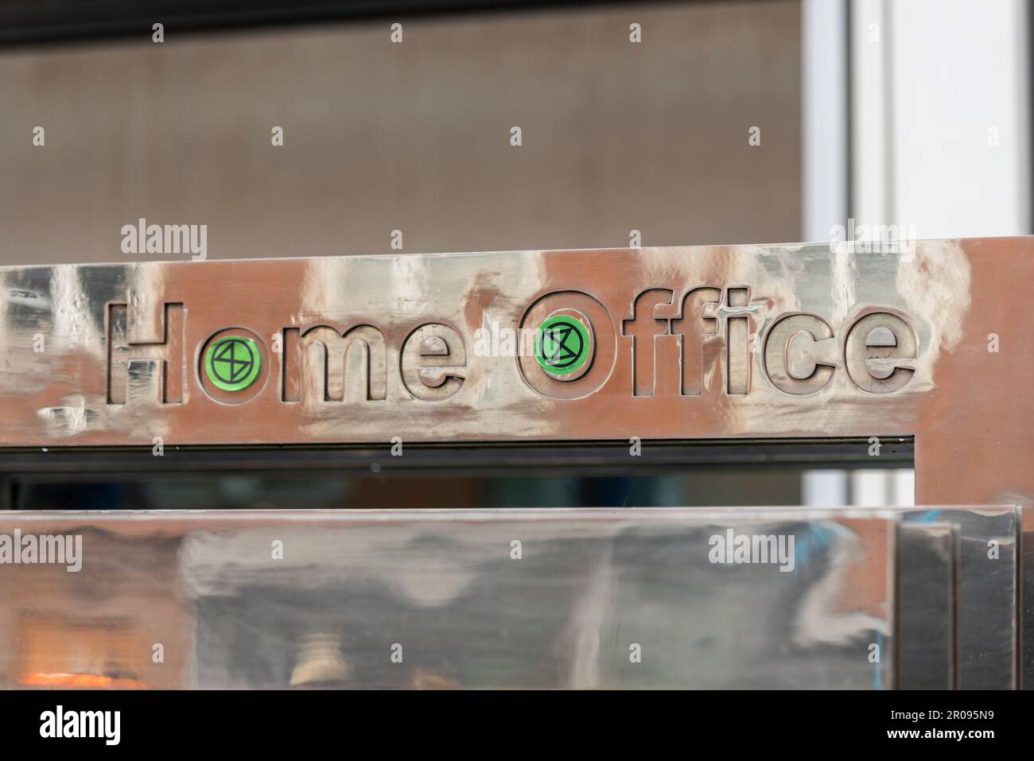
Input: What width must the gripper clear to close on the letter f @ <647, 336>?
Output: 0.038 metres
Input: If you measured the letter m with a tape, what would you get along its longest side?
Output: 0.086 metres
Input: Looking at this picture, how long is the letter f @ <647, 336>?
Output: 0.087 metres
